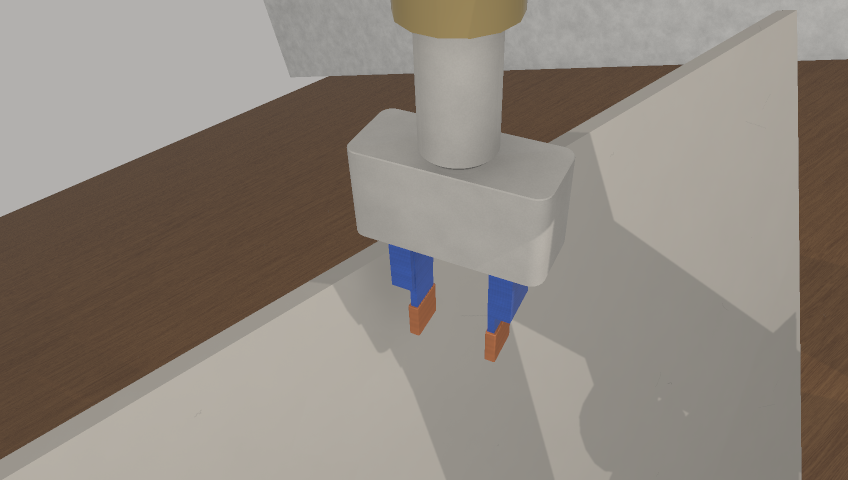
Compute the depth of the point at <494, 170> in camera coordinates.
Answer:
~0.35 m.
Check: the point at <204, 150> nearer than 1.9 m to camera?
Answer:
No.
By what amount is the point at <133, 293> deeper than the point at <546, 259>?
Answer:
~2.15 m.
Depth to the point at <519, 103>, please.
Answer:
~3.26 m.
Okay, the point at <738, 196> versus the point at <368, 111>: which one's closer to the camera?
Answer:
The point at <738, 196>.
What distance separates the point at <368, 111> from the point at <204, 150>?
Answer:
~0.97 m.
